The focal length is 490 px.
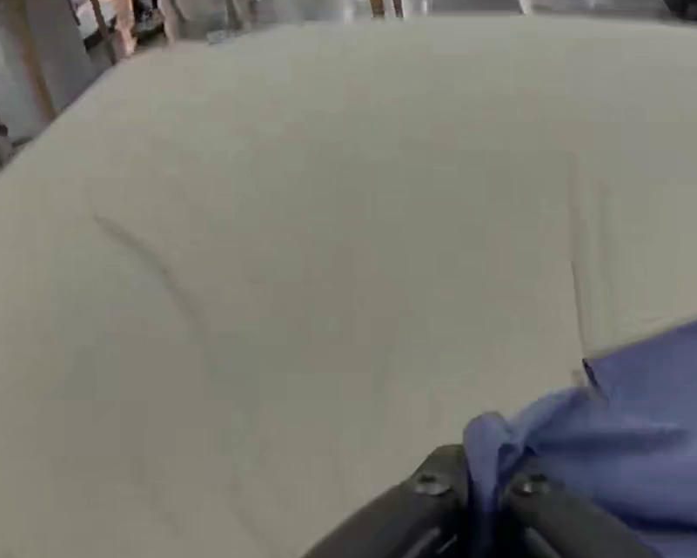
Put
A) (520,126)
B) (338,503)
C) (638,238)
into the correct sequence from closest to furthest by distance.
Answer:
(338,503)
(638,238)
(520,126)

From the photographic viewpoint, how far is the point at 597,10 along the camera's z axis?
196.2 centimetres

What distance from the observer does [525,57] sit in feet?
2.068

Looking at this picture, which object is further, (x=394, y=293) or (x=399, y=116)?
(x=399, y=116)

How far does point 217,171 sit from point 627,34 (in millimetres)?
671

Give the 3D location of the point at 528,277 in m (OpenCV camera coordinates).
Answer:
(0.134, 0.000, 0.354)

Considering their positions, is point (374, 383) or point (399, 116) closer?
point (374, 383)

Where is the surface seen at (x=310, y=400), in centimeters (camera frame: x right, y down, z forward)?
(-2.7, 8.1, 32.8)

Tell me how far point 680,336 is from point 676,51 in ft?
1.880

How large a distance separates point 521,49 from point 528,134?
10.21 inches

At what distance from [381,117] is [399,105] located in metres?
0.034

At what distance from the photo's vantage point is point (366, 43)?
29.98 inches

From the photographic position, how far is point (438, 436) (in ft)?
0.947

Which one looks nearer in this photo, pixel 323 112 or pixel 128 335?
pixel 128 335

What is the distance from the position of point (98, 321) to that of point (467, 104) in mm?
463

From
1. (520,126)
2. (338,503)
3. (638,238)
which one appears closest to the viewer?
(338,503)

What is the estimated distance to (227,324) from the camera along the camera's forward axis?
1.284 feet

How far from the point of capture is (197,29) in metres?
2.763

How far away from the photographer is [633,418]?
242 millimetres

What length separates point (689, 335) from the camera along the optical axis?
27.2 centimetres

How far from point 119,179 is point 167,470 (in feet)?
1.373

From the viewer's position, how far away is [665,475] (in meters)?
0.168

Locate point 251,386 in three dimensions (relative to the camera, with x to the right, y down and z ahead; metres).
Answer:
(-0.070, 0.075, 0.346)
